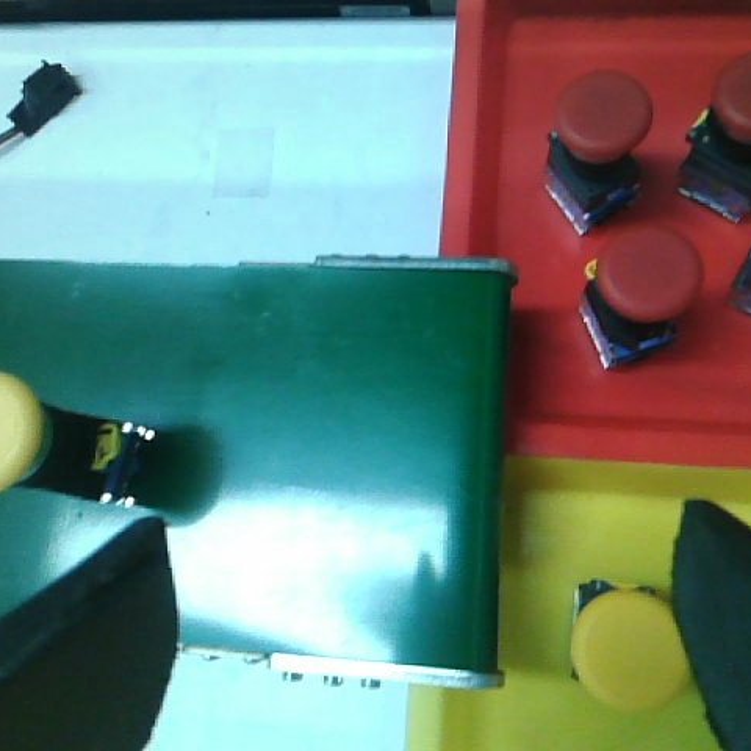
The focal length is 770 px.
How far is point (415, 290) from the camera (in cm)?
30.1
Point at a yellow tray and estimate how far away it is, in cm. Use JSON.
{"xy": [584, 520], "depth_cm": 33.7}
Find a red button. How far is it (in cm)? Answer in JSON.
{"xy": [604, 108], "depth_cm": 30.5}
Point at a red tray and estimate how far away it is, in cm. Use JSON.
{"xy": [743, 395], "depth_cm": 34.3}
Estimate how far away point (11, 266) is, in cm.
32.5
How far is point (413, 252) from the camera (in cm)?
38.3
